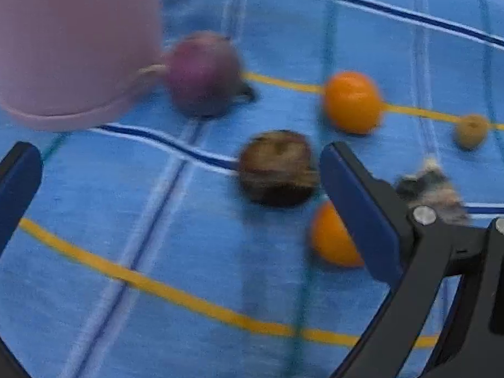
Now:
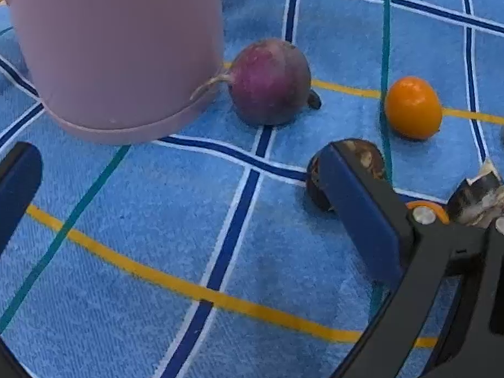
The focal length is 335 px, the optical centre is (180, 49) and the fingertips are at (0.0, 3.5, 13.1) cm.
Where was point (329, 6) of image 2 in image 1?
[274, 2]
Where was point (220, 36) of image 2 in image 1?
[158, 30]
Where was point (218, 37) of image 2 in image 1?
[154, 31]
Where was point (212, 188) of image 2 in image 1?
[140, 173]
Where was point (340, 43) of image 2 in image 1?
[282, 39]
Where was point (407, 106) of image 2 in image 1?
[344, 101]
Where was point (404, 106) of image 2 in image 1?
[341, 101]
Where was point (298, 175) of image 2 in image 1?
[227, 164]
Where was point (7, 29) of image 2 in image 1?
out of view
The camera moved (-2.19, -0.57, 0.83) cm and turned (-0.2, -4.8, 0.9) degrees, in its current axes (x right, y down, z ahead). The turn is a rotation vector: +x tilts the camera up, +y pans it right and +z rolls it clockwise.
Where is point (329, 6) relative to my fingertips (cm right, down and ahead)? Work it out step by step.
In image 1: (274, 2)
Lens distortion: too large to triangulate
Estimated depth ≈ 23.9 cm
Right of the camera ≈ 11.6 cm
Down from the camera ≈ -3.4 cm
Offset = (right, down, depth) - fingertips = (11.6, -3.4, 23.9) - (0.0, 3.5, 13.1) = (11.6, -6.9, 10.8) cm
Would the fingertips close on that exact spot? no
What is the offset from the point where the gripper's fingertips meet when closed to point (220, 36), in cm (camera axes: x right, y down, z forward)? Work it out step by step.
In image 1: (158, 30)
Lens distortion: small
With the camera's turn undone = (158, 30) rotated by (0.2, 4.8, -0.9) degrees = (186, 29)
Disparity in x = 186 - 220 = -34 px
Pixels from centre = 186 - 180 = 6 px
Depth = (focal length * move right - pixels from centre * move ahead) / disparity = (335 * (-2.19) - 6 * 0.83) / (-34) = (-733.65 - 4.98) / (-34) = -738.63 / (-34) = 21.7 cm
Right of the camera = (x - centre x) * depth / focal length = (220 - 180) * 21.7 / 335 = 2.6 cm
Down from the camera = (y - centre y) * depth / focal length = (36 - 49) * 21.7 / 335 = -0.8 cm
Offset = (right, down, depth) - fingertips = (2.6, -0.8, 21.7) - (0.0, 3.5, 13.1) = (2.6, -4.3, 8.6) cm
Would the fingertips close on that exact spot? no
